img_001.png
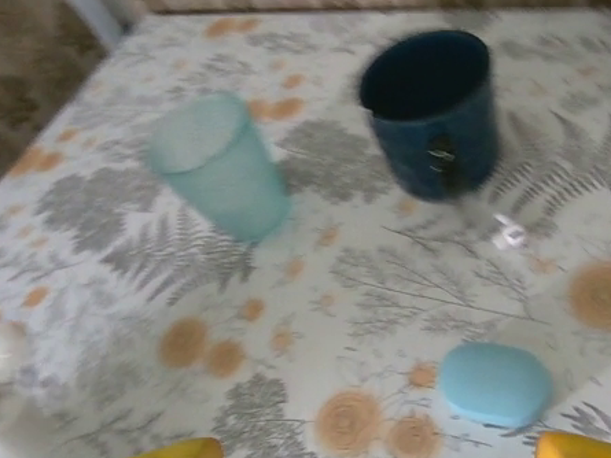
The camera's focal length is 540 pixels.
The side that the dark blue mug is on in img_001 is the right.
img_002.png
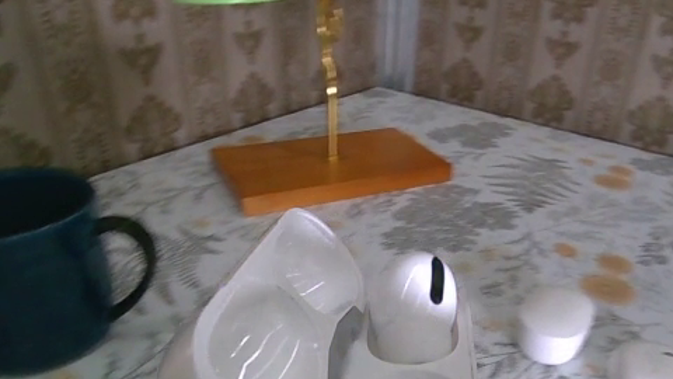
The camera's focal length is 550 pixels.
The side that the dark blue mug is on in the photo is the left.
